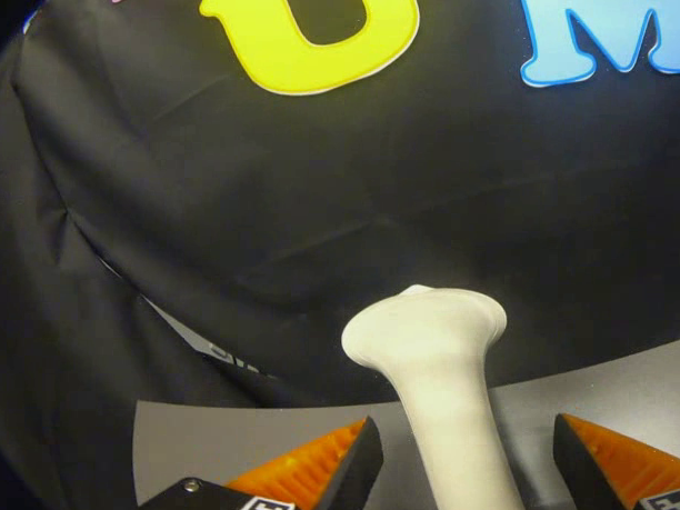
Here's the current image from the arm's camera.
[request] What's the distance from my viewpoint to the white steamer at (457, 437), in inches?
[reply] Approximately 5 in.
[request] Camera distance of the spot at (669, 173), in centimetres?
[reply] It's roughly 42 cm from the lens.
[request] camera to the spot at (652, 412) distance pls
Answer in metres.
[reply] Looks like 0.12 m.
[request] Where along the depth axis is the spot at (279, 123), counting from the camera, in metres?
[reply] Roughly 0.51 m.
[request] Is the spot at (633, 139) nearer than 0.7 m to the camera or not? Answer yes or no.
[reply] Yes.
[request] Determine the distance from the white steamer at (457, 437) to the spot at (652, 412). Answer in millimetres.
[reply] Close to 107 mm.
